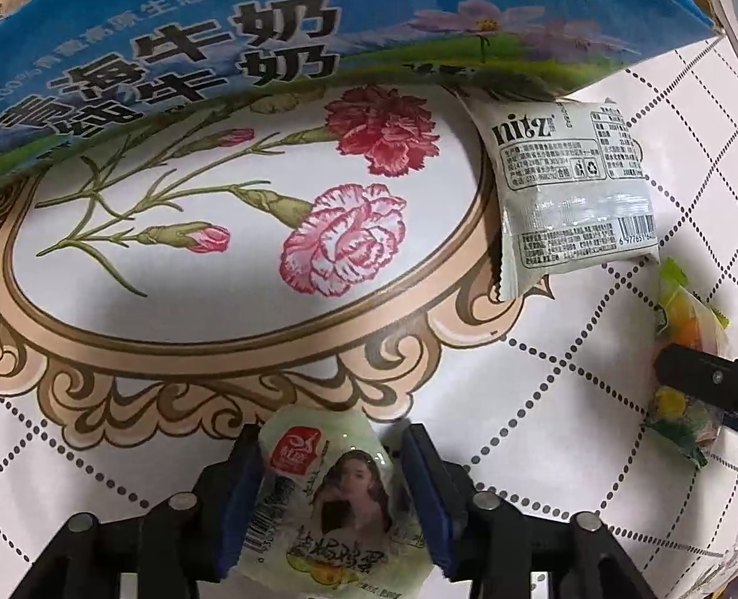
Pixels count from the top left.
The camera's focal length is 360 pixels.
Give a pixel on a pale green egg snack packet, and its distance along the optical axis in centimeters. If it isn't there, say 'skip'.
<334, 513>, 8.8 centimetres

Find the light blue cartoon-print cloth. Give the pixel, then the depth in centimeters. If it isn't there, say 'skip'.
skip

